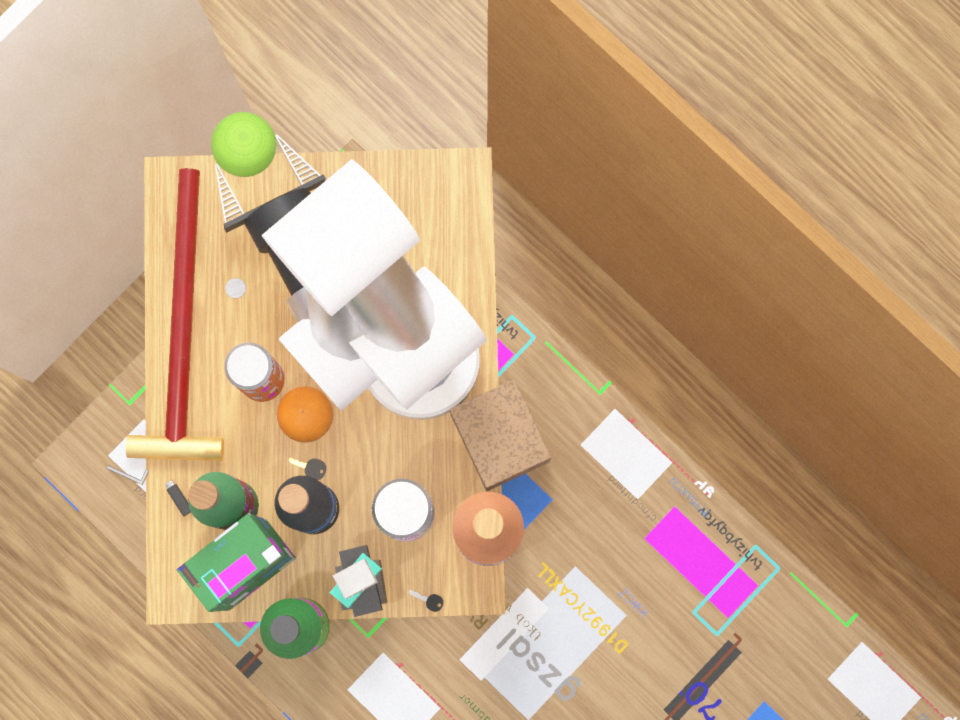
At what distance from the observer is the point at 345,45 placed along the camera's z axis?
3.11m

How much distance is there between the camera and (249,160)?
1985 millimetres

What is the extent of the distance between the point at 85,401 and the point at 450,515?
111.2cm

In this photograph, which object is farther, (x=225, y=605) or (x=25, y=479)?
(x=25, y=479)

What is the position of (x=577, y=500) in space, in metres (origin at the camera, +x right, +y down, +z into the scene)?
(0.113, 0.163, 2.121)

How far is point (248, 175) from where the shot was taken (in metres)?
2.01

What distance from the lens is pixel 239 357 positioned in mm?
2006

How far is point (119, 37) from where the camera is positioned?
7.269 ft

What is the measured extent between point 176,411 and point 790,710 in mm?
785

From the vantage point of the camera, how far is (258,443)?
2.13 m

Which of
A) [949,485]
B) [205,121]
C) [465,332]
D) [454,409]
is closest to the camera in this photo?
[465,332]

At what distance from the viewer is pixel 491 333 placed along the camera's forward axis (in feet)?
7.03

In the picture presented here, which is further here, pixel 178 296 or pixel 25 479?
pixel 25 479

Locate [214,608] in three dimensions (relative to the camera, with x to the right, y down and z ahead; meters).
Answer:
(-0.284, 0.266, 1.950)

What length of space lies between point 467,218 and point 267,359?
12.46 inches

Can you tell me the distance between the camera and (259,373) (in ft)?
6.57

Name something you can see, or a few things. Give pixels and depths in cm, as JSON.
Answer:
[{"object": "key", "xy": [312, 467], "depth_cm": 212.2}, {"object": "plug", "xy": [178, 498], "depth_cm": 211.1}]

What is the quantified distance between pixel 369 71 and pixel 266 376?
3.973ft
